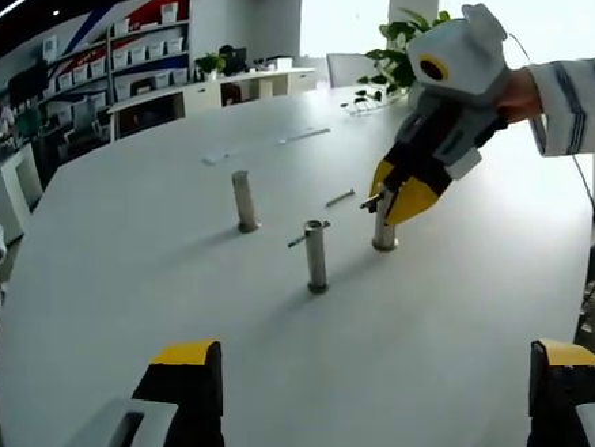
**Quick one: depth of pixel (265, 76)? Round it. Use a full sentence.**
Pixel (265, 76) is at a depth of 3.44m.

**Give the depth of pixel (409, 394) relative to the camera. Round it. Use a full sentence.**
Looking through the camera, pixel (409, 394) is about 0.15m away.

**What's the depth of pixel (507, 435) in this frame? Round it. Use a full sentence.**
The scene depth at pixel (507, 435) is 0.10m.

